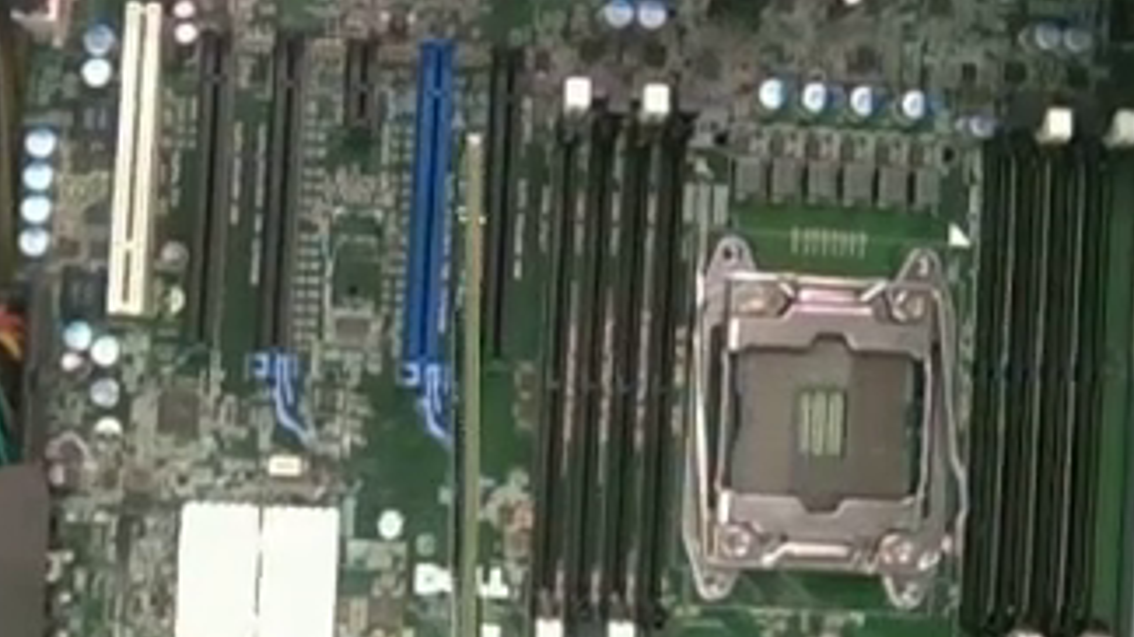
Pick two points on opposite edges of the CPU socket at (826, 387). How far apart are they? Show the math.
Real size: about 8.3 cm
Opposite edges: (818, 567), (832, 277)
Size in pixels = sqrt((832 - 818)^2 + (567 - 277)^2) = 290 px
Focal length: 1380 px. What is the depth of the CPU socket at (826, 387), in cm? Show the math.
Depth = focal length * real size / size in pixels = 1380 * 8.3 / 290 = 39.5 cm
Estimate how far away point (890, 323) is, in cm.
39.2
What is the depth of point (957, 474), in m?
0.394
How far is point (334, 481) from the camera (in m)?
0.392
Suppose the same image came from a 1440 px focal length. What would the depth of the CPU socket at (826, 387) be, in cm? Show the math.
Depth = focal length * real size / size in pixels = 1440 * 8.3 / 290 = 41.2 cm
